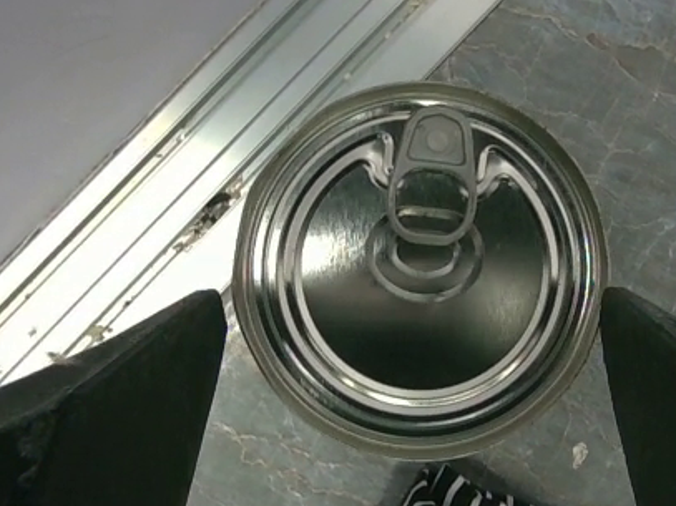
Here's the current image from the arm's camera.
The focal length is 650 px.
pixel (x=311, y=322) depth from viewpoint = 14.9 centimetres
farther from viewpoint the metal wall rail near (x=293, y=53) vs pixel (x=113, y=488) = The metal wall rail near (x=293, y=53)
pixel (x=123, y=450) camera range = 10.3 centimetres
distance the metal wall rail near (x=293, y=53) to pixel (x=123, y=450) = 21.2 centimetres
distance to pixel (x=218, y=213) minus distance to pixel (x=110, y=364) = 16.9 centimetres
